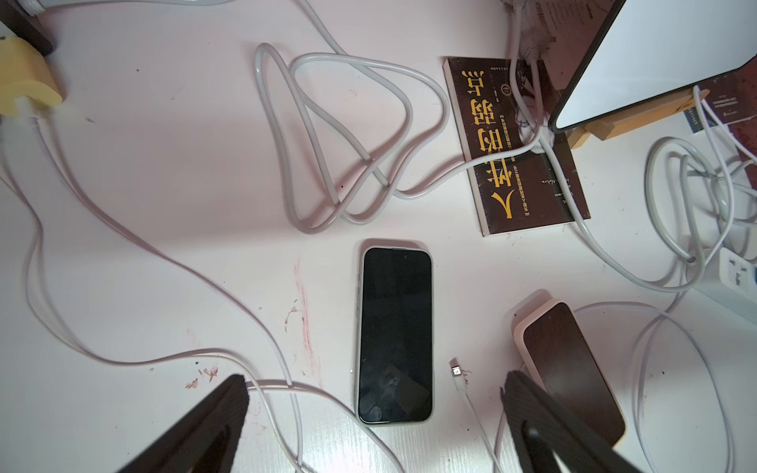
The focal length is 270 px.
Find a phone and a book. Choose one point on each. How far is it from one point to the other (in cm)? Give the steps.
Phone: pixel (395, 299), depth ~ 25.4 cm
Book: pixel (519, 199), depth ~ 30.4 cm
Difference in the image plane ~ 17.4 cm
Depth difference = 30.4 - 25.4 = 5.0 cm
Straight-line distance = sqrt(difference in the image plane**2 + depth difference**2) = sqrt(17.4**2 + 5.0**2) = 18.1 cm
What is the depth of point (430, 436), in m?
0.25
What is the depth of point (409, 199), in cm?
28.8
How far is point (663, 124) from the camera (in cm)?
40.8
